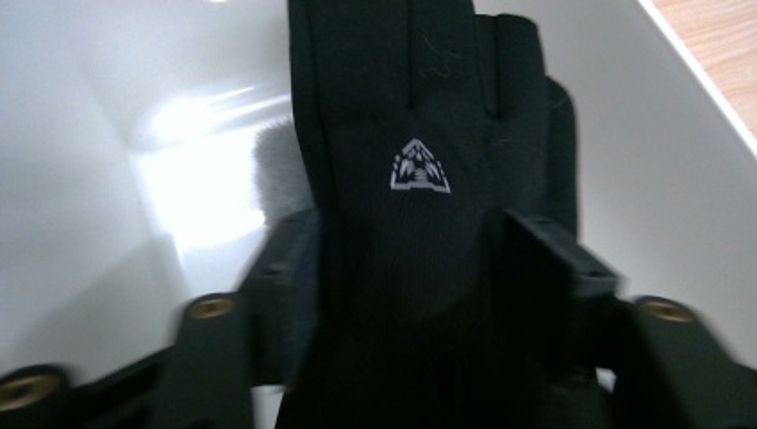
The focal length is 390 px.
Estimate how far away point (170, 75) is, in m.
0.18
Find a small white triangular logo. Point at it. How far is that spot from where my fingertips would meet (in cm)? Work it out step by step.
Where the fingertips would meet: pixel (411, 240), depth ≈ 11.4 cm
Small white triangular logo: pixel (416, 168), depth ≈ 11.4 cm
Ahead = object depth − fingertip depth = 11.4 − 11.4 = 0.0 cm
Right of the fingertips ≈ 0.2 cm
Down from the fingertips ≈ -2.1 cm
Total distance = √(ahead² + right² + down²) = √(0.0² + 0.2² + (-2.1)²) = 2.1 cm
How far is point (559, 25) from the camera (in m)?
0.25
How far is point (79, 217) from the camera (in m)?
0.17
